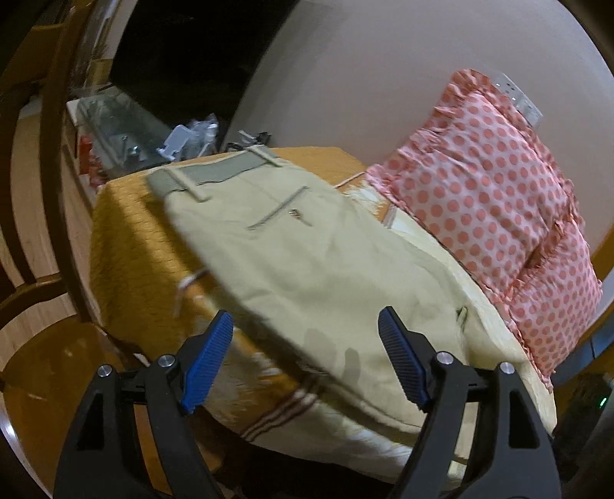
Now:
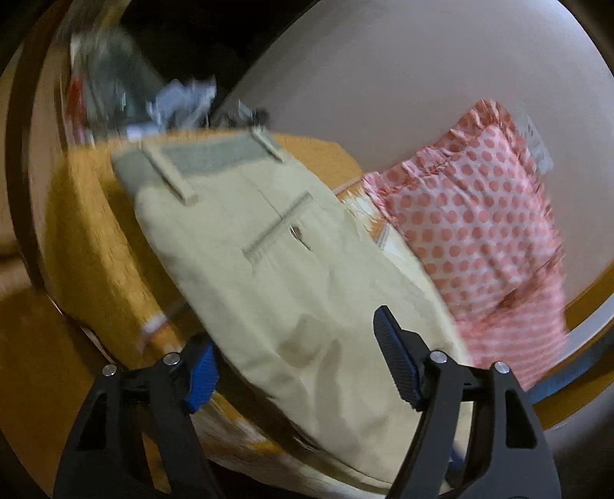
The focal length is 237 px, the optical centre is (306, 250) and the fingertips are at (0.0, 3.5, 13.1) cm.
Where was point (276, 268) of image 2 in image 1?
[279, 238]
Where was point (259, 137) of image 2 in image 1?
[256, 151]
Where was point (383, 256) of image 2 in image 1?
[388, 231]
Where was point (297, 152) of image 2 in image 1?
[296, 159]
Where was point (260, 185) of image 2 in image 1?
[261, 184]
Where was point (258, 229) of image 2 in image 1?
[262, 214]
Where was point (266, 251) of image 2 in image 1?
[268, 227]
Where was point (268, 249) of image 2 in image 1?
[271, 226]
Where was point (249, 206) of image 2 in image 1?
[252, 199]
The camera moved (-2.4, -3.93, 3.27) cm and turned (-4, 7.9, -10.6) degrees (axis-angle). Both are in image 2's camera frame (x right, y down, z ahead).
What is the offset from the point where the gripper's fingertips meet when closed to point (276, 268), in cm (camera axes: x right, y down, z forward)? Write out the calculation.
Same point in image 1: (279, 238)
Lens distortion: small
Without the rotation = (279, 238) rotated by (4, -7.9, 10.6) degrees = (249, 213)
Parallax in y = 213 − 268 = -55 px
Pixels from centre = 213 − 250 = -37 px
Depth = (focal length × move down − pixels from centre × move ahead) / parallax = (237 × (-3.93) − (-37) × 3.27) / (-55) = (-931.41 − (-120.99)) / (-55) = -810.42 / (-55) = 14.7 cm
Right of the camera = (x − centre x) × depth / focal length = (276 − 306) × 14.7 / 237 = -1.9 cm
Down from the camera = (y − centre y) × depth / focal length = (268 − 250) × 14.7 / 237 = 1.1 cm
Offset = (right, down, depth) − fingertips = (-1.9, 1.1, 14.7) − (0.0, 3.5, 13.1) = (-1.9, -2.4, 1.6) cm
Would the fingertips close on that exact spot? no
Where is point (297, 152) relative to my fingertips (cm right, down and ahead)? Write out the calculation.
Same point in image 1: (296, 159)
Lens distortion: small
Without the rotation = (296, 159) rotated by (4, -7.9, 10.6) degrees = (282, 135)
Parallax in y = 135 − 152 = -17 px
Pixels from centre = 135 − 250 = -115 px
Depth = (focal length × move down − pixels from centre × move ahead) / parallax = (237 × (-3.93) − (-115) × 3.27) / (-17) = (-931.41 − (-376.05)) / (-17) = -555.36 / (-17) = 32.7 cm
Right of the camera ≈ -1.2 cm
Down from the camera ≈ -14.3 cm
Offset = (right, down, depth) − fingertips = (-1.2, -14.3, 32.7) − (0.0, 3.5, 13.1) = (-1.2, -17.8, 19.6) cm
Would the fingertips close on that exact spot? no
